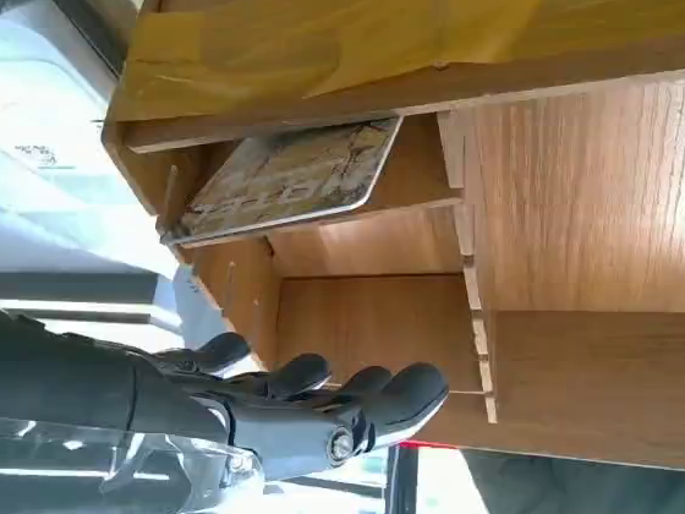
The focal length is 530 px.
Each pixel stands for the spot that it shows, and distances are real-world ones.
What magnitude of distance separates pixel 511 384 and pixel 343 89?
0.156 metres

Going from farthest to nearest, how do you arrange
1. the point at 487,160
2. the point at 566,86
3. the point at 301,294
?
the point at 301,294, the point at 487,160, the point at 566,86

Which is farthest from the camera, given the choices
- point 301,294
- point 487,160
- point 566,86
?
point 301,294

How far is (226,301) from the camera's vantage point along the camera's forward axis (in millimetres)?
212

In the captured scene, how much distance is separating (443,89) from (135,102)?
9.0cm

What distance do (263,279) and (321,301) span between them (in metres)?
0.030

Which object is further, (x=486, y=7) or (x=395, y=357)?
(x=395, y=357)

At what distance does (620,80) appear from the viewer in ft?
0.354

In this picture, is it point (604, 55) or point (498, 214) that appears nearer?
point (604, 55)

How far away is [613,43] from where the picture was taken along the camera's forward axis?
111 mm

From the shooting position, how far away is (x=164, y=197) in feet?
0.564

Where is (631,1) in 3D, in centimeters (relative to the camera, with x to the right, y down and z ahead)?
(6.0, -5.4, 11.4)

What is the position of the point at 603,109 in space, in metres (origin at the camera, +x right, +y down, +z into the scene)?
(0.078, -0.044, 0.163)

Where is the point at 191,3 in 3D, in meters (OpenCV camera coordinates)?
(-0.049, -0.081, 0.164)

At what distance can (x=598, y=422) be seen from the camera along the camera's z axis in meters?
0.215

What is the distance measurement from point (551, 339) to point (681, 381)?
4.8cm

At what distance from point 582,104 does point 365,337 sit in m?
0.126

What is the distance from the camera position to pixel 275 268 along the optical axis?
25.4cm

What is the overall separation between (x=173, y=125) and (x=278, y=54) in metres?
0.036

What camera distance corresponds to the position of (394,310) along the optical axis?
23.7cm

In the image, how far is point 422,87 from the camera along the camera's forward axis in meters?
0.121

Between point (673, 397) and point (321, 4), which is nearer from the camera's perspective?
point (321, 4)

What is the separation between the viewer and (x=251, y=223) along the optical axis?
0.111 metres
